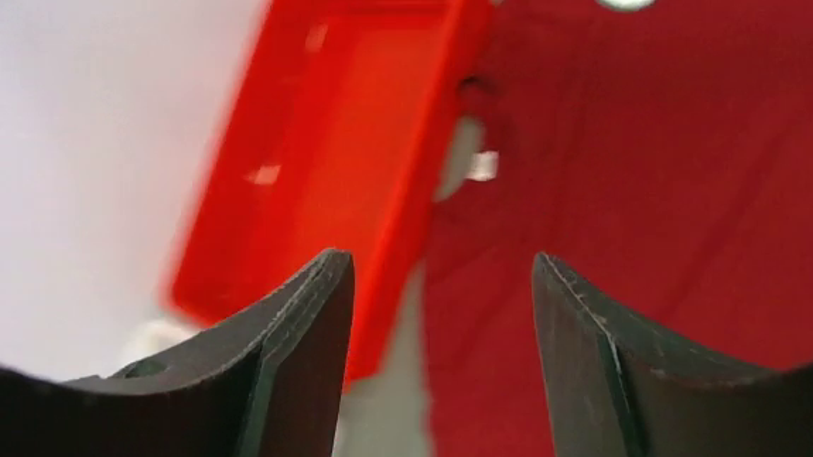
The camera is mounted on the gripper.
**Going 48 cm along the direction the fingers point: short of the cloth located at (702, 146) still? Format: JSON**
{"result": false}

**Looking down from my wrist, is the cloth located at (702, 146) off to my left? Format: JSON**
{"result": false}

